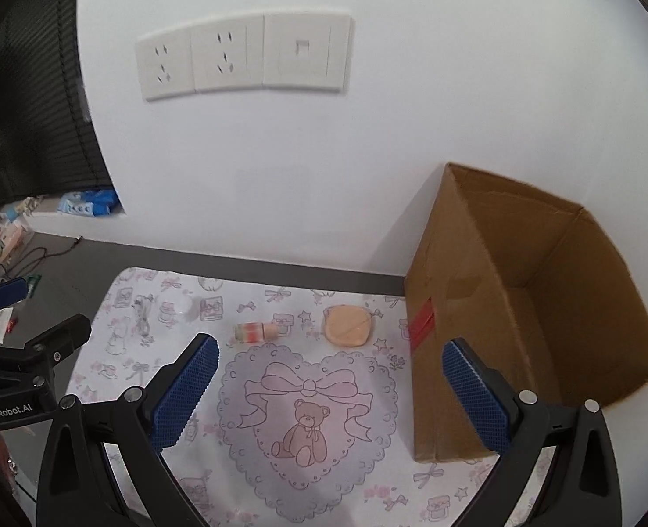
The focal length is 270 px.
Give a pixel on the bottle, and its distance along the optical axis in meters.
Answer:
[255,332], 0.340 meters

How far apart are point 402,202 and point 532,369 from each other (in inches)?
13.21

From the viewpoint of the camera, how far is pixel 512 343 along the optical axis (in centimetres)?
13.5

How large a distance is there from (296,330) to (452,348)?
0.29 meters

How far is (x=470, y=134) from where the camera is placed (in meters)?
0.25

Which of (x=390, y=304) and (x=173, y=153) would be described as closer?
(x=173, y=153)

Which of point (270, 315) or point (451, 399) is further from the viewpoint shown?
point (270, 315)

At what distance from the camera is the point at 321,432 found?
0.28 m

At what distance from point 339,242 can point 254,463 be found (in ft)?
1.07

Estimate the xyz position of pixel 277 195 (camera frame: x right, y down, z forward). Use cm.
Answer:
(-6.2, -9.1, 35.0)

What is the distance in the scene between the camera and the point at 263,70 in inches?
8.72

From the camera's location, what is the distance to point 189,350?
9.1 centimetres

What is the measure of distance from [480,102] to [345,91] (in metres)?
0.15

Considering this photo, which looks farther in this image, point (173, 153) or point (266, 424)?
point (173, 153)

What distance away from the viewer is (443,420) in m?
0.21

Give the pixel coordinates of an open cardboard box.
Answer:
[525,317]

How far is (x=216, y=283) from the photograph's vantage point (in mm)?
417

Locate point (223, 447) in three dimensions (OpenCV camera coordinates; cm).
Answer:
(-12.3, 22.2, 25.4)

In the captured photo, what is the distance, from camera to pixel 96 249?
0.45m
